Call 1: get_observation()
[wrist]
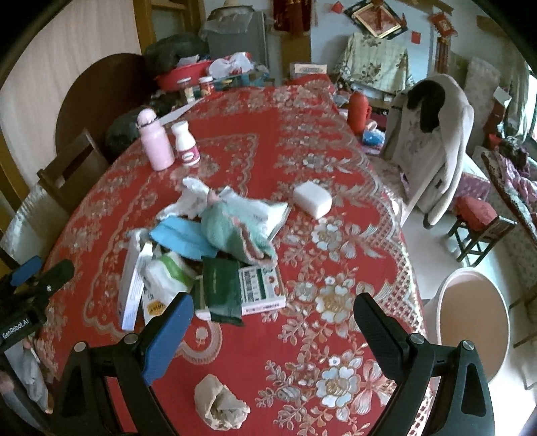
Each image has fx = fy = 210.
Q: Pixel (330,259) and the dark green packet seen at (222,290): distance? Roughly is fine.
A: About 15 cm
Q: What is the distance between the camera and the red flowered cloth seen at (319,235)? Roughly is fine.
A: About 31 cm
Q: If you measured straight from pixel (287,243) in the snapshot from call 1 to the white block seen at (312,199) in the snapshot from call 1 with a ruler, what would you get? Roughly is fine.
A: About 8 cm
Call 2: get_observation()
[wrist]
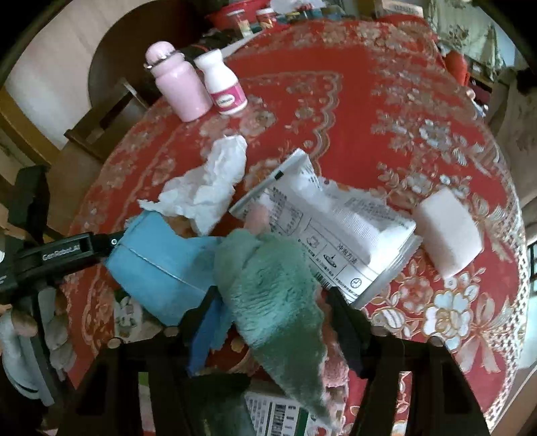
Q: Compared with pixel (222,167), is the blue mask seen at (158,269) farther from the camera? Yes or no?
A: No
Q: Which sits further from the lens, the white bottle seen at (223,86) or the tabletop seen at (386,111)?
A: The white bottle
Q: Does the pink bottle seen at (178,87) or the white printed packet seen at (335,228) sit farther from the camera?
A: The pink bottle
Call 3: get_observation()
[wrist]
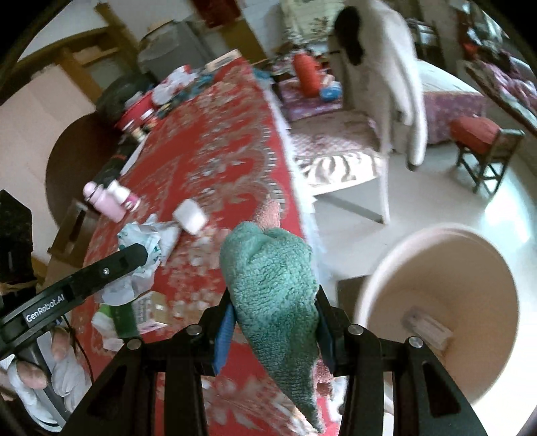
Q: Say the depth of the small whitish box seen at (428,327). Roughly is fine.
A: About 31 cm
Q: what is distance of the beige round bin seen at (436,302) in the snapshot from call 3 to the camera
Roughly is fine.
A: About 34 cm
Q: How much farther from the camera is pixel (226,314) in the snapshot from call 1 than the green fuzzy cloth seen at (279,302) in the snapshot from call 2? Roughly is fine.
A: 10 cm
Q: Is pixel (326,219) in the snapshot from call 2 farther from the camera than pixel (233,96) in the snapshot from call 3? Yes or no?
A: No
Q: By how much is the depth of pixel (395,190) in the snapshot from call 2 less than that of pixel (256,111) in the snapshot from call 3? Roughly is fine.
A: 34 cm
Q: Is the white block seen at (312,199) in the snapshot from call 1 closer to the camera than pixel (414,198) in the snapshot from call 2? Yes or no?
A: No
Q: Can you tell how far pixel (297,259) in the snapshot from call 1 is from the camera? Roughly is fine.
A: About 28 cm
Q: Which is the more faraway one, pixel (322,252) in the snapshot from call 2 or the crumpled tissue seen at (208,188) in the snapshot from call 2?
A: The crumpled tissue seen at (208,188) in the snapshot from call 2
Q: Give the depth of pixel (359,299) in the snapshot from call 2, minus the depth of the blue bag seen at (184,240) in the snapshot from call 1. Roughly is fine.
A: -14 cm
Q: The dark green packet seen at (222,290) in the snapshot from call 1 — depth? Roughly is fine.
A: About 21 cm
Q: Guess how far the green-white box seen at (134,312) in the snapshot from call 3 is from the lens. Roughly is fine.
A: About 26 cm
